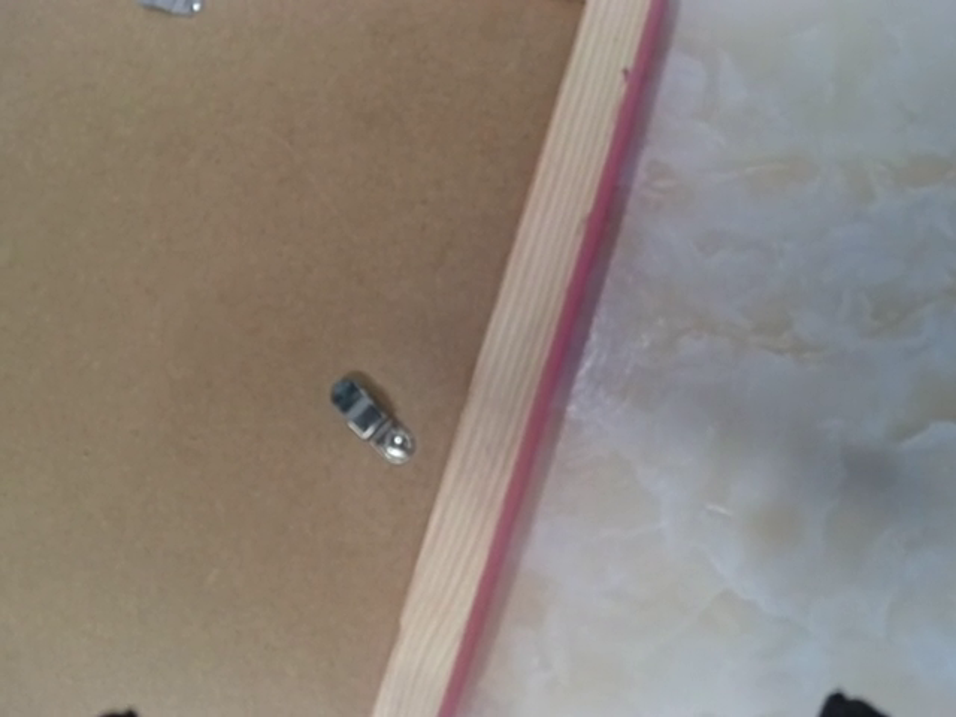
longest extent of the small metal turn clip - 2.5 cm
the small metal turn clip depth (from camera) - 17.4 cm
